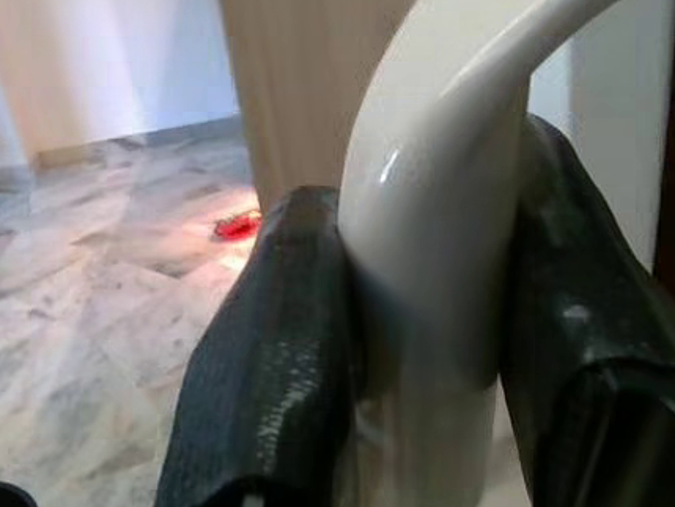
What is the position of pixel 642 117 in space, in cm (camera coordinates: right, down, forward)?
(42.4, -18.9, 87.7)

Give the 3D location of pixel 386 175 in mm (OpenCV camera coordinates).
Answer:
(5, -8, 66)

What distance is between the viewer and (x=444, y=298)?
72mm

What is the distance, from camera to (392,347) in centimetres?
7.8

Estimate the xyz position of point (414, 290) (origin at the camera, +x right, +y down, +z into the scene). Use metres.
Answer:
(0.009, 0.004, 0.071)

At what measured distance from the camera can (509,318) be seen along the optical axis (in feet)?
0.238

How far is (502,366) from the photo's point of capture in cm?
7.7

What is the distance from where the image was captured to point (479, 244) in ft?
0.222

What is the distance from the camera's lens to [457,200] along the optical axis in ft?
0.210

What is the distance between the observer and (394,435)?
0.295 feet

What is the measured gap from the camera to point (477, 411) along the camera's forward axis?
0.289 feet

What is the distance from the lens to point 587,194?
0.248 ft
